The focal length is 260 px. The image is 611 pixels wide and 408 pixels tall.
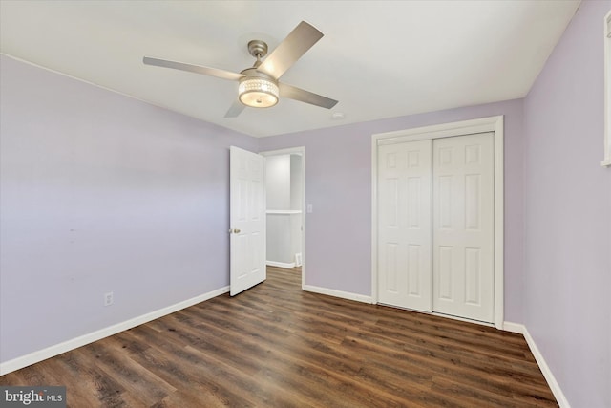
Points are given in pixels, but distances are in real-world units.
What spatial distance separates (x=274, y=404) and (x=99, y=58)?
2766mm

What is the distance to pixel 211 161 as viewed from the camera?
3.44m

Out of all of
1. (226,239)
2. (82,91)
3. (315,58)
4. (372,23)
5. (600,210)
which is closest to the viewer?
(600,210)

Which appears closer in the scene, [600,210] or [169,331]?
[600,210]

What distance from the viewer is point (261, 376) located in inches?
74.1

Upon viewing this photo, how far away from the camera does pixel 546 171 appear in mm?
1901

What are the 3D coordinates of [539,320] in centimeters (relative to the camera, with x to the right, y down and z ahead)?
(186, 93, 203)

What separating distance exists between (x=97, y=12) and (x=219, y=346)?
255 centimetres

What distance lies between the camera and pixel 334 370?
1.95 m

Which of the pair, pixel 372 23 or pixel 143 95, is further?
pixel 143 95

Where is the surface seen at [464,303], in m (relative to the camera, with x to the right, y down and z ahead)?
(1.78, 1.11, 2.86)

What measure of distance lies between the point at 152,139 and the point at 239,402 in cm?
262

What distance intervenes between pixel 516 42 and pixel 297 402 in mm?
2751

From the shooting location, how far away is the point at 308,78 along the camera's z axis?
7.13 ft

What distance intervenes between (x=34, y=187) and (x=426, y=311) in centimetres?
398

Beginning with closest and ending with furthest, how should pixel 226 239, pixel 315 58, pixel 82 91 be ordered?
pixel 315 58 < pixel 82 91 < pixel 226 239

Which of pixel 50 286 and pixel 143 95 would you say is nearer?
pixel 50 286

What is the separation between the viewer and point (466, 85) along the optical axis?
229 centimetres

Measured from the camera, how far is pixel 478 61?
1918mm

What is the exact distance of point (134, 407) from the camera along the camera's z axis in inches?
62.8

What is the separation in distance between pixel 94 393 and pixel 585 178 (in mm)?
3219

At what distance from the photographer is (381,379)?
1848 mm

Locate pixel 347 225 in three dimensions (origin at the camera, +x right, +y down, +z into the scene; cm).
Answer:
(56, 30, 347)
